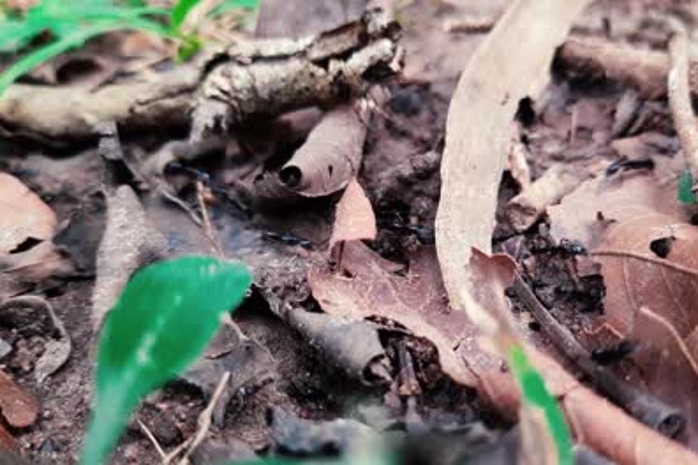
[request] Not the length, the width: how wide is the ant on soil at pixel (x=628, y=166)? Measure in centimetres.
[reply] 0.3 cm
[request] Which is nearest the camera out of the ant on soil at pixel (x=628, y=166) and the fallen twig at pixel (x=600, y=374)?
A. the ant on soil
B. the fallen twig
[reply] B
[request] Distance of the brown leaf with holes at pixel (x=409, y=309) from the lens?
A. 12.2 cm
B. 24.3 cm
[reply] B
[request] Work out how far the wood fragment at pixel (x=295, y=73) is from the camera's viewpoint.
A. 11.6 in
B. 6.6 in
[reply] A
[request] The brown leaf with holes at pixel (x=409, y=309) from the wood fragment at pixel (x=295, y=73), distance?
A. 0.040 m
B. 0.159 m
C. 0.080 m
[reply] C
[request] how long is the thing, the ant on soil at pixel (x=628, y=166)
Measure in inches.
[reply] 0.5 in
